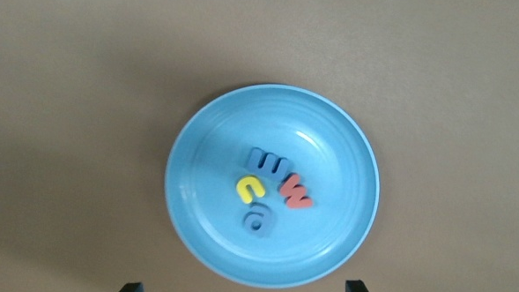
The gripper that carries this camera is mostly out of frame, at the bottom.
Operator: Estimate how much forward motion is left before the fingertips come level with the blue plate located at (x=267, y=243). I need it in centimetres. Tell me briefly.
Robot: Roughly 17.5 centimeters.
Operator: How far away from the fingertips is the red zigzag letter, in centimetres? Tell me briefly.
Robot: 16.8 centimeters.
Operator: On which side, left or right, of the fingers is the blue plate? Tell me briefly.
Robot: Right, I think.
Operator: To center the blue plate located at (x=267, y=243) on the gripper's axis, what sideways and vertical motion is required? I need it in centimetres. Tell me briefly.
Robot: Shift 1.2 centimeters right and 4.3 centimeters down.
